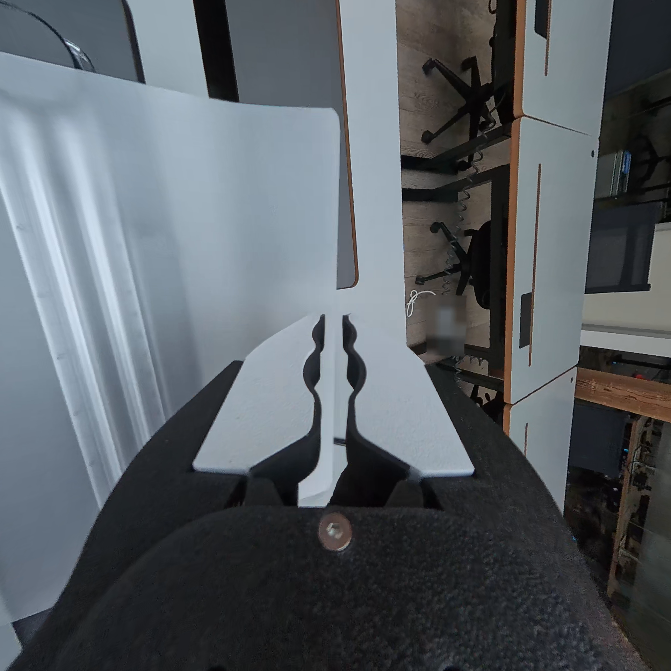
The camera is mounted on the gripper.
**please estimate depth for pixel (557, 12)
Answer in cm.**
The camera is 109.2 cm from pixel (557, 12).

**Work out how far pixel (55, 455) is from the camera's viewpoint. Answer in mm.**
I'd say 126 mm.

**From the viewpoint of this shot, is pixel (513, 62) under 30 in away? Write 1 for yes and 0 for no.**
0

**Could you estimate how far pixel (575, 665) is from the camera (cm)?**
About 3.7 cm.

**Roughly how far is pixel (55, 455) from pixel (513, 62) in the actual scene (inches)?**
About 66.3 in apart.

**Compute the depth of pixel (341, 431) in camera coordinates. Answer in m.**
0.295 m or so.

